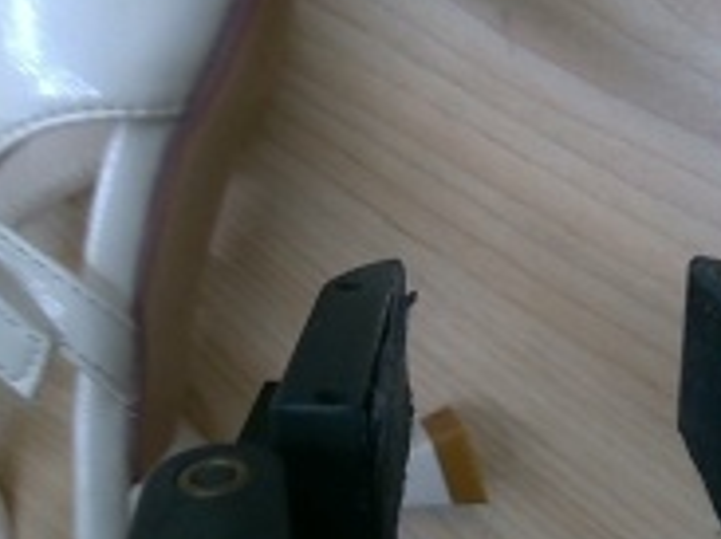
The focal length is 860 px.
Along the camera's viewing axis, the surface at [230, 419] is 0.177 m out.
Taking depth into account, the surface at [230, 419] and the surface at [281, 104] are 0.065 m apart.
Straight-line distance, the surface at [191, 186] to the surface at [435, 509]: 0.079 m.
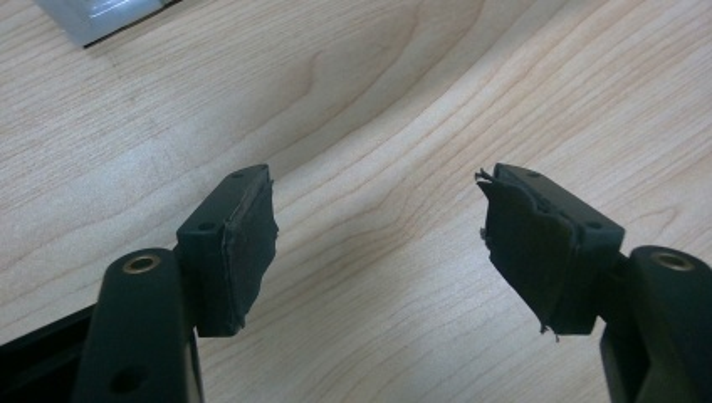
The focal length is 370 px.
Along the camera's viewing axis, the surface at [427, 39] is 0.155 m out.
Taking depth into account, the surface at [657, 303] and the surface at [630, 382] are 0.015 m apart.
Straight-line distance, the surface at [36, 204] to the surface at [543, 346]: 0.197 m.
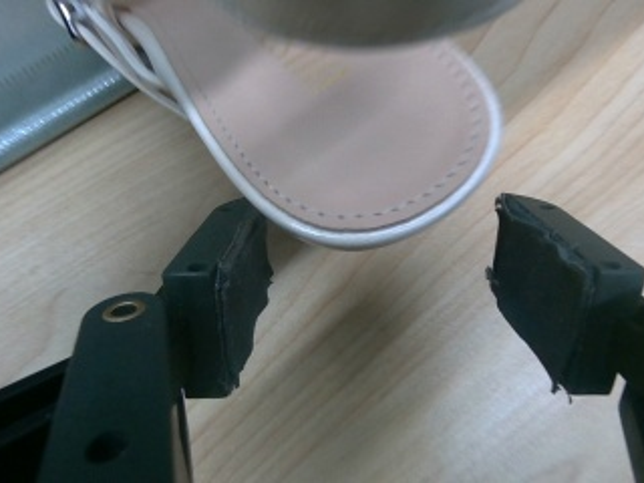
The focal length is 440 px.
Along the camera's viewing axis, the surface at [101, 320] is 0.071 m out.
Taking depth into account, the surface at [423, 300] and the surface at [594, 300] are 0.066 m apart.
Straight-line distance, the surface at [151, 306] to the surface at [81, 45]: 0.131 m.
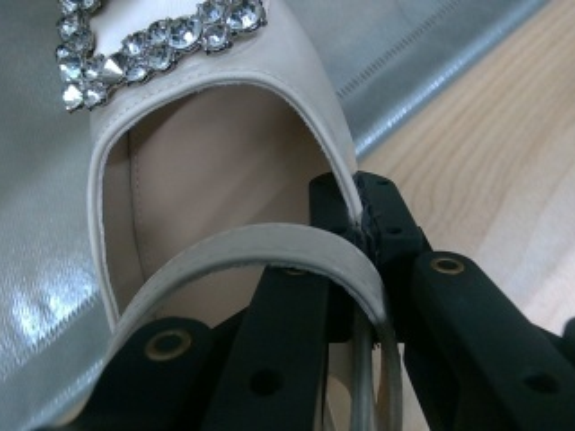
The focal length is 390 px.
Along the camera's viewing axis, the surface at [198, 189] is 0.162 m out.
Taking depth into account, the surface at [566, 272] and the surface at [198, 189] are 0.152 m apart.
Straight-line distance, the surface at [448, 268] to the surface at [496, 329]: 0.019 m.
